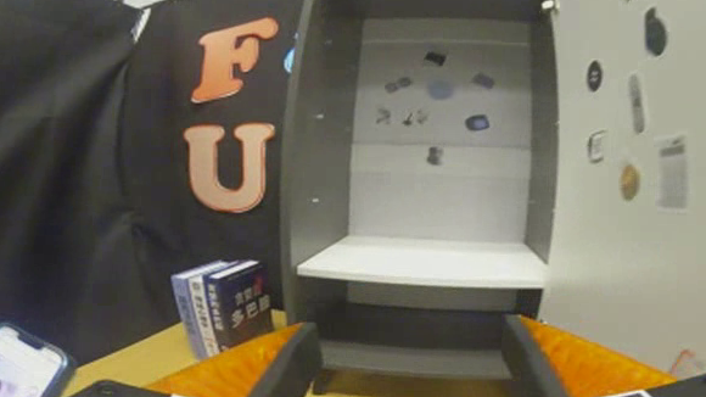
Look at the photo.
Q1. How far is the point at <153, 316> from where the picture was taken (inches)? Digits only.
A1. 45.3

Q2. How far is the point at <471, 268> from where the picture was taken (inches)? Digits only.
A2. 24.7

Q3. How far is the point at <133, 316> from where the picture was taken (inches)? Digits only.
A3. 43.8

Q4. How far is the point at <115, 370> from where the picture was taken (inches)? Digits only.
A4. 24.7

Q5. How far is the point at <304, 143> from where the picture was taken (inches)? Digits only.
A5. 23.4

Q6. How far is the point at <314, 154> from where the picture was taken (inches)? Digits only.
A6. 25.2

